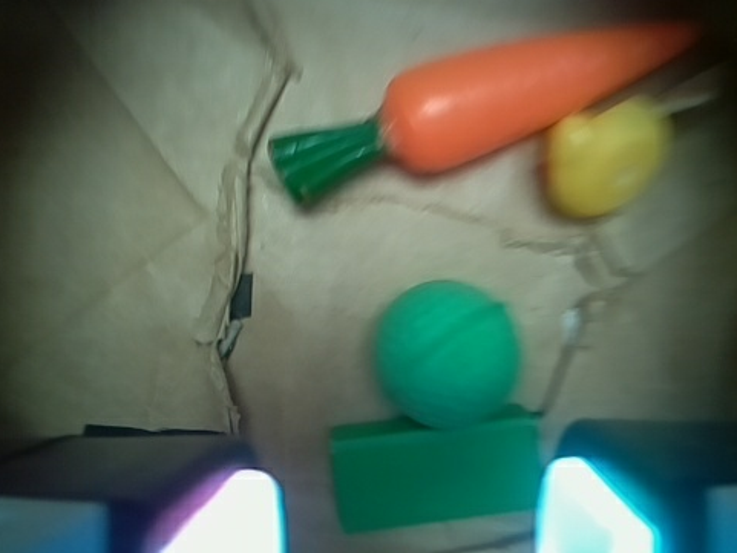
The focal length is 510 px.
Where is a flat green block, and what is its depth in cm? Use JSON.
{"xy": [435, 471], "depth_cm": 14.4}
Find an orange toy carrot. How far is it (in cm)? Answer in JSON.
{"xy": [530, 95], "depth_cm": 13.4}
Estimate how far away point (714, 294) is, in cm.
15.5
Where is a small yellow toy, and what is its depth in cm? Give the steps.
Pixel: (609, 158)
Edge pixels: (595, 113), (622, 206)
Apparent size = √((622 - 595)² + (206 - 113)²) = 97 px
Physical size ≈ 2.6 cm
Distance from the camera = focal length × physical size / apparent size = 510 × 2.6 / 97 = 13.7 cm
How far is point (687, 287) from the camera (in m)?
0.155
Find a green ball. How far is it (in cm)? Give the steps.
Pixel: (448, 353)
Edge pixels: (373, 353), (520, 353)
Apparent size = 520 - 373 = 147 px
Physical size ≈ 3.9 cm
Distance from the camera = focal length × physical size / apparent size = 510 × 3.9 / 147 = 13.5 cm
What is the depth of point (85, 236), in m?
0.144
